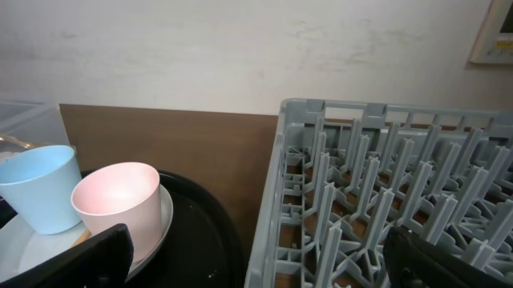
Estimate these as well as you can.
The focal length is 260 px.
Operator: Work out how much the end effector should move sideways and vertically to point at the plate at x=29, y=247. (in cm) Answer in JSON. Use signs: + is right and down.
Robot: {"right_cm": -25.0, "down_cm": 15.3}
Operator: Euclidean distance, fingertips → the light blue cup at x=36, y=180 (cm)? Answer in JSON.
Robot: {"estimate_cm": 26.3}
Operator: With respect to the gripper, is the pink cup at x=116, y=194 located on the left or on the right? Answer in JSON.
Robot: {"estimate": "left"}
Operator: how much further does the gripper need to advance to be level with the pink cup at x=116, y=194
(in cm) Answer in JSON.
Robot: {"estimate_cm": 15.5}
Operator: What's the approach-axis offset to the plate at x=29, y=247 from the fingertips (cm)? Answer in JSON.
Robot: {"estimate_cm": 13.9}
